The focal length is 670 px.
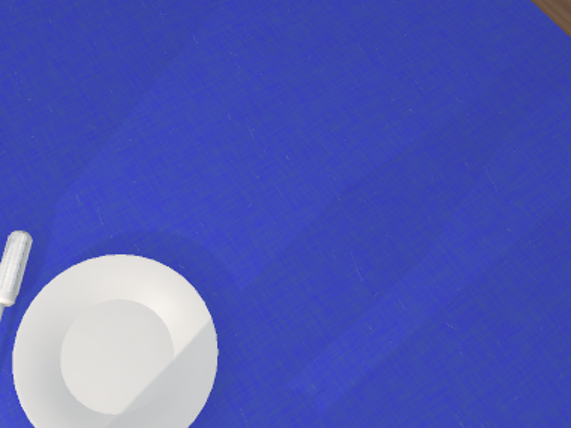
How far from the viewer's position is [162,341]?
0.59m

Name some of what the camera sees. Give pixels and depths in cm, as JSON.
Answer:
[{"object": "plate", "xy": [114, 358], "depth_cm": 58.3}, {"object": "screwdriver", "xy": [6, 286], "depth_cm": 57.4}]

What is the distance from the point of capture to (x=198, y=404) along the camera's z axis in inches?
22.34

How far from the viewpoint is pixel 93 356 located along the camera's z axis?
580mm

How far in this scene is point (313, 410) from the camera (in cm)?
59.9

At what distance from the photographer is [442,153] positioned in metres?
0.72

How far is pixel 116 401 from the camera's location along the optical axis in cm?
57.0
